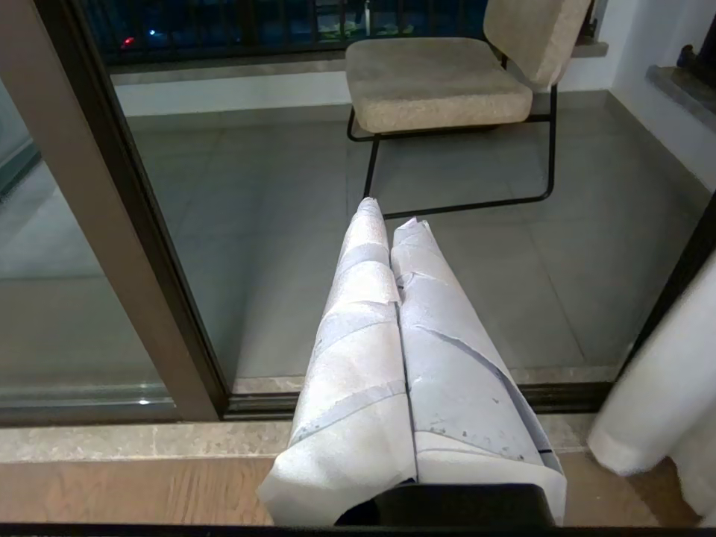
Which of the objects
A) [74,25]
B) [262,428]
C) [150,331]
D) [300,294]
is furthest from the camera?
[300,294]

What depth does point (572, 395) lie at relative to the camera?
3.658 ft

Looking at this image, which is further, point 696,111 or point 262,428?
point 696,111

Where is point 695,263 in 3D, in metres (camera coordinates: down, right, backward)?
(-0.008, 0.576, -0.836)

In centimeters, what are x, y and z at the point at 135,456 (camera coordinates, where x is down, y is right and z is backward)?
(41.1, -48.5, -103.5)

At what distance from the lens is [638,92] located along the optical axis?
2.06 m

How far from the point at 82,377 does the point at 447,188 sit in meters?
1.32

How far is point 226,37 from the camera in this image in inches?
84.45

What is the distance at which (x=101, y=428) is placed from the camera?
107.9 cm

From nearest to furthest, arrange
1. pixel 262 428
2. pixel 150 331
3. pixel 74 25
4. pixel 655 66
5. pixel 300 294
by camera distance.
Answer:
pixel 74 25 → pixel 150 331 → pixel 262 428 → pixel 300 294 → pixel 655 66

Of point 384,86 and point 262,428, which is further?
point 384,86

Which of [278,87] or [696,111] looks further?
[278,87]

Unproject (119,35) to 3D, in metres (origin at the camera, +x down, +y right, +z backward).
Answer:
(-1.021, -1.044, -2.100)

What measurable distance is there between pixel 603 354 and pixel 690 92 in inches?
40.94

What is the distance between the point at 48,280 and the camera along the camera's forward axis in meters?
1.47

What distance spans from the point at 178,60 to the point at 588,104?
1.83 metres

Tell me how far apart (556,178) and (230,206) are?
1212 mm

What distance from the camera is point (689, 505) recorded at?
0.91 metres

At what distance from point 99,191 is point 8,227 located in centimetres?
129.0

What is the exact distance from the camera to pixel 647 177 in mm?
1797

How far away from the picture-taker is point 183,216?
1740mm

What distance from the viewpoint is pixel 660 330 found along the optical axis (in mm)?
798

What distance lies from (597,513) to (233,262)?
1.17m
